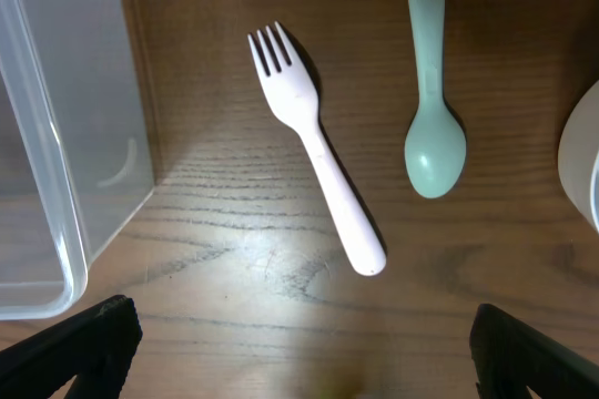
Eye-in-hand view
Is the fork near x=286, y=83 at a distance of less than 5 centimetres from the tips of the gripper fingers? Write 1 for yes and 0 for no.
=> 0
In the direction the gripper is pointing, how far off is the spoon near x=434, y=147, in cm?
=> 11.8
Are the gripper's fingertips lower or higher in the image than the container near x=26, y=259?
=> lower
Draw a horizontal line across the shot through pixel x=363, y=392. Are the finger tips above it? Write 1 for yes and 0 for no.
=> 1
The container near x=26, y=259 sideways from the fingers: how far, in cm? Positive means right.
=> -18.5
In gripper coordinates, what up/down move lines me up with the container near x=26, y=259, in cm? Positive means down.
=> 6.6
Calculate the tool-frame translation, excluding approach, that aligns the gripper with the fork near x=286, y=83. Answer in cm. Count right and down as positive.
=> -0.7, -4.8
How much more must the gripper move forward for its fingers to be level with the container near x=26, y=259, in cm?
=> 12.8
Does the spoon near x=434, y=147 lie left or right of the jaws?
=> right
